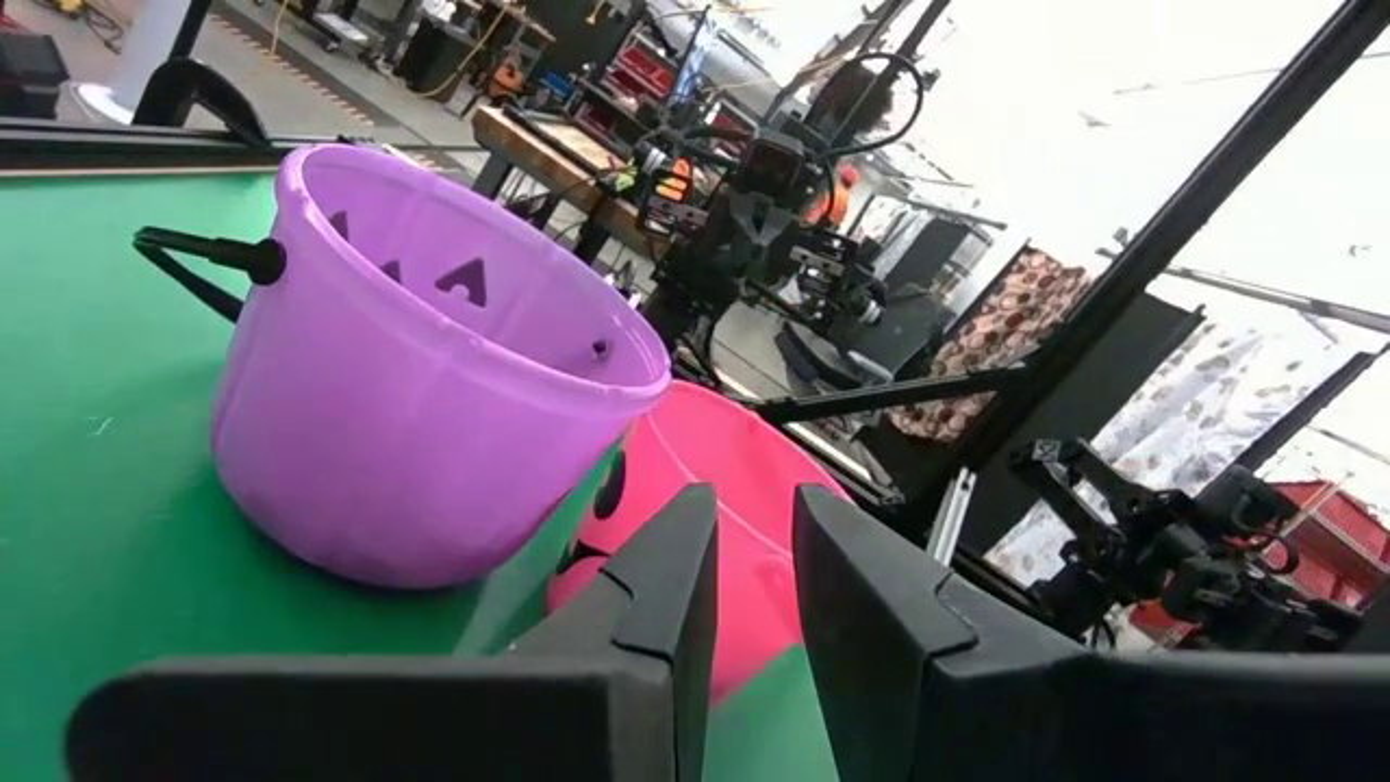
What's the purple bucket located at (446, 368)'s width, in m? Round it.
0.14 m
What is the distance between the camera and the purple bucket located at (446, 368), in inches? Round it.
9 in
